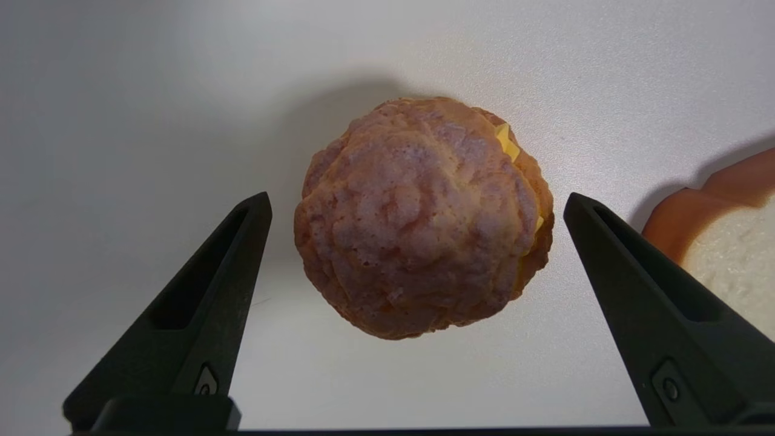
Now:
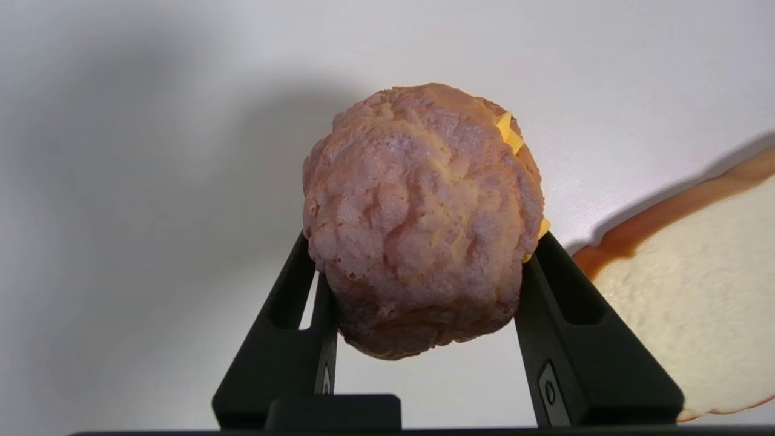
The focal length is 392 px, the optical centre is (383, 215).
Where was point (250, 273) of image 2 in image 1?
[222, 181]
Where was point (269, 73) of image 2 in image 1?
out of view
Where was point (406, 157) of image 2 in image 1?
moved
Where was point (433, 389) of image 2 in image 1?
[452, 349]
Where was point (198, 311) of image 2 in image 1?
[145, 228]
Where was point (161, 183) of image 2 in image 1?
[88, 31]
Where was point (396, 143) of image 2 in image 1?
moved
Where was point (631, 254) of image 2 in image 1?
[759, 204]
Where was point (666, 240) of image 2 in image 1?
out of view
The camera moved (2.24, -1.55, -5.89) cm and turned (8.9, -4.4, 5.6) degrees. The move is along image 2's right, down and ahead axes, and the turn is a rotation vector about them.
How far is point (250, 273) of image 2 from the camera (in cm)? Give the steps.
Same point in image 1: (222, 181)
Lens distortion: small
With the camera's turn undone = (222, 181) rotated by (-8.9, 4.4, -5.6) degrees = (256, 256)
Disparity in y = 256 - 273 = -17 px
Pixels from centre = 256 - 215 = 41 px
Depth = (focal length × move down - pixels from centre × move ahead) / disparity = (392 × (-1.55) - 41 × (-5.89)) / (-17) = (-607.6 - (-241.49)) / (-17) = -366.11 / (-17) = 21.5 cm
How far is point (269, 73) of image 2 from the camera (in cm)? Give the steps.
Same point in image 1: out of view, so can't triangulate
Depth by eye ≈ 20.3 cm
